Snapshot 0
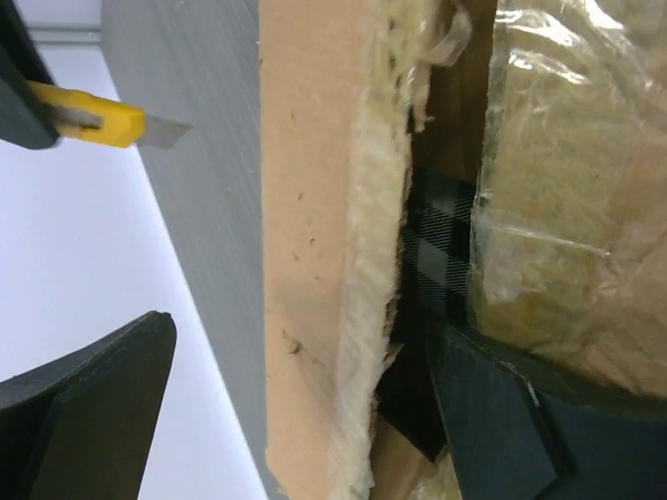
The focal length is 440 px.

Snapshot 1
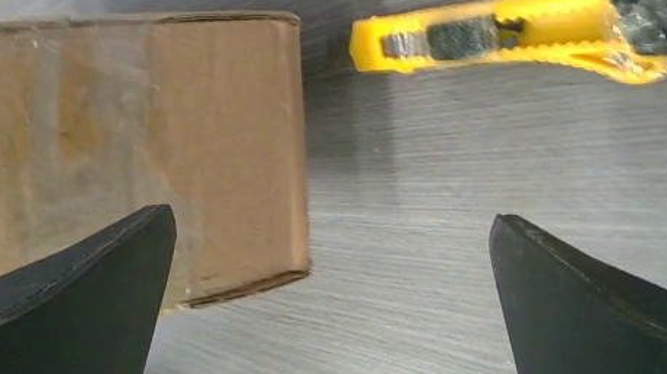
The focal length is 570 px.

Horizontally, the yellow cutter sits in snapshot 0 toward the left.
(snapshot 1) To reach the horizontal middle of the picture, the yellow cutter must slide left.
